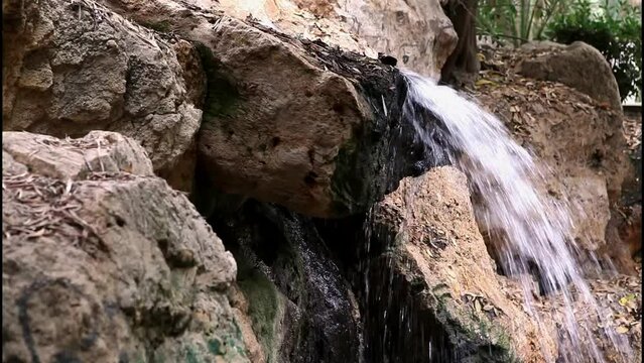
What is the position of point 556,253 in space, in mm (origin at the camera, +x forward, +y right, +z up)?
(5859, 1920, -589)

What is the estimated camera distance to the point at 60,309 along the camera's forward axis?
1300 mm

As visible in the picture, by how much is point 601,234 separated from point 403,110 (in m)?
3.53

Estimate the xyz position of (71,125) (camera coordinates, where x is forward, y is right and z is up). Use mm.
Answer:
(2521, -883, 197)

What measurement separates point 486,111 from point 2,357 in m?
5.60

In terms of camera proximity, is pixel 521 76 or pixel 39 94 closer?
pixel 39 94

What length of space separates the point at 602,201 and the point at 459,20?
7.81 ft

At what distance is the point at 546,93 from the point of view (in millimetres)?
7082

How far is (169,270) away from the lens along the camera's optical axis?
5.28ft

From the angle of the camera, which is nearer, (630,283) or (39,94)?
(39,94)

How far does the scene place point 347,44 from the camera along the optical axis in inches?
169

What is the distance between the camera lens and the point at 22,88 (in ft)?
7.86

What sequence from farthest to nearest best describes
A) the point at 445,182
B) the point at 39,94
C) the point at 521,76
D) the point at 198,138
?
the point at 521,76
the point at 445,182
the point at 198,138
the point at 39,94

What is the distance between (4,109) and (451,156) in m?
3.20

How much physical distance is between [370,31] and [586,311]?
2.63 meters

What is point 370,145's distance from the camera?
2.93 metres

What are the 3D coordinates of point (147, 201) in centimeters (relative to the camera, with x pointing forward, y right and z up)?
(159, -39, -4)

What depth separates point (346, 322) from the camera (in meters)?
3.71

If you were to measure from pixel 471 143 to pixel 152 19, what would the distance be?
2.77 meters

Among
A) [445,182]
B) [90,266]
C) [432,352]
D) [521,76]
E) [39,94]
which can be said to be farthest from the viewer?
[521,76]

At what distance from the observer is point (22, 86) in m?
2.39

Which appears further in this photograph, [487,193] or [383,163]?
[487,193]

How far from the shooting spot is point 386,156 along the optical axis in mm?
3217
